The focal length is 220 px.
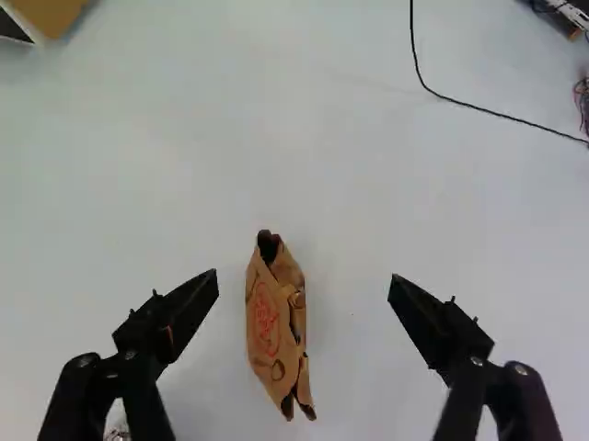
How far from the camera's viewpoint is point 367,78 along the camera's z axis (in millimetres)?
1041

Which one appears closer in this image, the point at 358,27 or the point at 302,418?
the point at 302,418

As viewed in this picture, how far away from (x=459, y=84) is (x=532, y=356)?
130.4 cm

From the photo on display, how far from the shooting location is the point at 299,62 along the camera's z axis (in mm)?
1010

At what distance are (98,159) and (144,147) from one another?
0.544 feet

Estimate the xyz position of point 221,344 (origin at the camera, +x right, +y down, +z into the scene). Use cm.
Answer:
(-26.3, 37.8, 72.2)

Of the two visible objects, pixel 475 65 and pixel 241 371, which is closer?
pixel 241 371

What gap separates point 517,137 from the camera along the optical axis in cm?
109.4

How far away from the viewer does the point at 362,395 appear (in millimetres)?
742

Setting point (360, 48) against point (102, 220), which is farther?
point (360, 48)

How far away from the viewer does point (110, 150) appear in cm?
81.1

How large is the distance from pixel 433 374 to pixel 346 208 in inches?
27.10

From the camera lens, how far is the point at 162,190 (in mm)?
805

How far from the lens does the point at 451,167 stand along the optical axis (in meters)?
0.995

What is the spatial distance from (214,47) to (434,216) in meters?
1.221

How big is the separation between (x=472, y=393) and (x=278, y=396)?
1.502 feet

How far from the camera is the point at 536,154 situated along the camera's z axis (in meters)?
1.087

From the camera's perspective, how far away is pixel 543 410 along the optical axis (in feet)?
0.266

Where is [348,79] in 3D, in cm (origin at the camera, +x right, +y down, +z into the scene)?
(22.1, -71.1, 102.5)

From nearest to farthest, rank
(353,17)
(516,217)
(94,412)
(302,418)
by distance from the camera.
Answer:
1. (94,412)
2. (302,418)
3. (516,217)
4. (353,17)

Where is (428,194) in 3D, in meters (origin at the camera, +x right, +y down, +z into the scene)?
(0.551, -0.157, 0.948)

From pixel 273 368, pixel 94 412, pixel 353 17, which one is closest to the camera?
pixel 94 412

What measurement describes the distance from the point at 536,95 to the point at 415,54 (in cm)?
77.1
